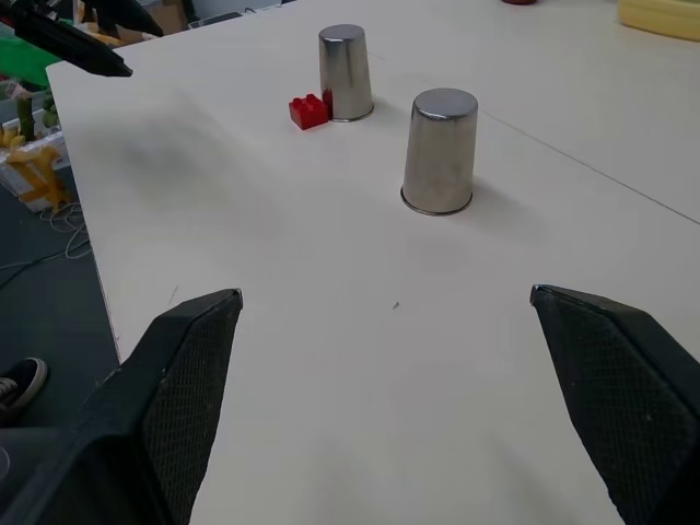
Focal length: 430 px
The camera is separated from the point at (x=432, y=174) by 30.9 centimeters.
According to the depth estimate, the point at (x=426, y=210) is 32.9 centimeters from the camera.
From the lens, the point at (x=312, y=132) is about 43.5 centimeters away.
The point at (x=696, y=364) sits 6.4 centimeters from the camera.
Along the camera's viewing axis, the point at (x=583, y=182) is 33.9 centimeters out.
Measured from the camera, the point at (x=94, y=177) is 41.7 centimeters away.
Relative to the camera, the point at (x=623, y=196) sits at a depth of 32.3 centimeters.
